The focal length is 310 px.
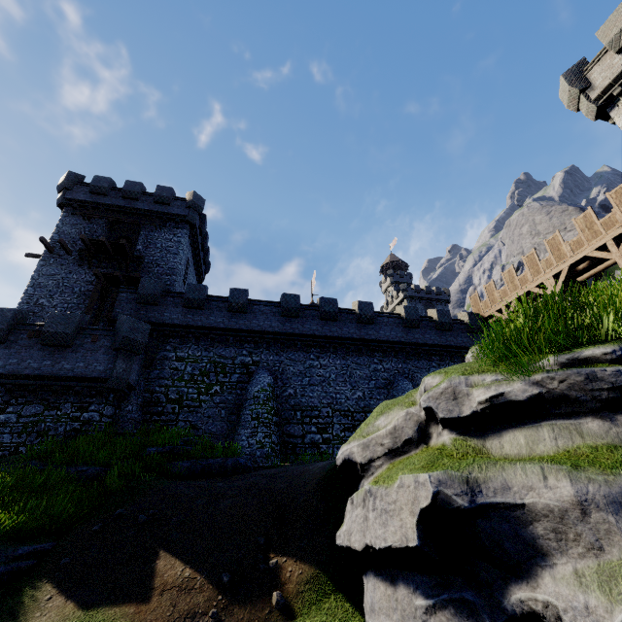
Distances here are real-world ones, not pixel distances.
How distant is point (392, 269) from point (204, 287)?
6271cm

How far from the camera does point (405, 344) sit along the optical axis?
24.7 metres

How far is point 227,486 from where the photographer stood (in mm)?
11641

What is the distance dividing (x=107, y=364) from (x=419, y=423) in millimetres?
16754

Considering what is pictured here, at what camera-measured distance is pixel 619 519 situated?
312cm

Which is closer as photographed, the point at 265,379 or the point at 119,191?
the point at 265,379

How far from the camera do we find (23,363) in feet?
51.4

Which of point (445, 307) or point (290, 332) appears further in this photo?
point (445, 307)

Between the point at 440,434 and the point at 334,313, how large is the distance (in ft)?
61.3

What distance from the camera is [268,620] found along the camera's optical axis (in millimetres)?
6762

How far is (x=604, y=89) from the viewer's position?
15305mm

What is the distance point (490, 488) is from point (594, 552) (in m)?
0.98

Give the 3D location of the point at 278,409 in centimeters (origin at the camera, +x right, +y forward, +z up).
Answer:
(-216, 2059, -653)

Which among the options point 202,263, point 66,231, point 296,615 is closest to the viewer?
point 296,615

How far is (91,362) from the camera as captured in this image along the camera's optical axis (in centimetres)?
1639

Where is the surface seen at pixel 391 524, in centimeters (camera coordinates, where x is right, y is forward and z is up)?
(113, 439, -301)

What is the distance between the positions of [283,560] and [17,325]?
1802 cm

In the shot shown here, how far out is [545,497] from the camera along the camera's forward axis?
138 inches

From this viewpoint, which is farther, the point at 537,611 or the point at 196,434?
the point at 196,434

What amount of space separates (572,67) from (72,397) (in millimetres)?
31755

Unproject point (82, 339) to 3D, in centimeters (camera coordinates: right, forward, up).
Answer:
(-1236, 1680, -155)

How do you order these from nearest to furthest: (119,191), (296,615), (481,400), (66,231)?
1. (481,400)
2. (296,615)
3. (66,231)
4. (119,191)

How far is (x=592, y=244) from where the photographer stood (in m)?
18.6
